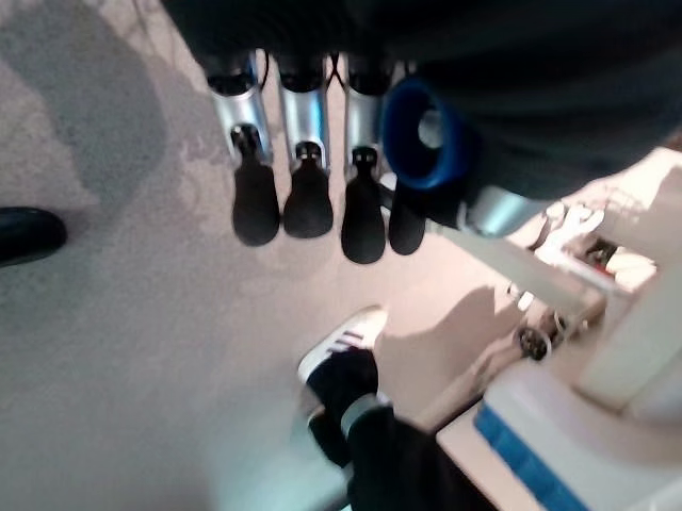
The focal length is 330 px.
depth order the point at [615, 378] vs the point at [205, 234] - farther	the point at [205, 234]
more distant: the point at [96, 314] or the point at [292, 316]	the point at [292, 316]
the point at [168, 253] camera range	0.511 m
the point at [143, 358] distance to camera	0.573 m
